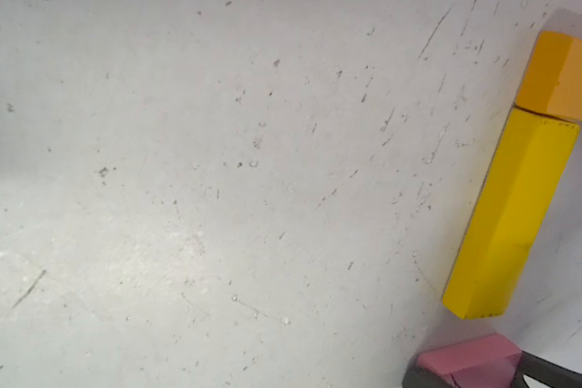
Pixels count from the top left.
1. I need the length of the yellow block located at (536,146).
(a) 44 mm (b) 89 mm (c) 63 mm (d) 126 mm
(b)
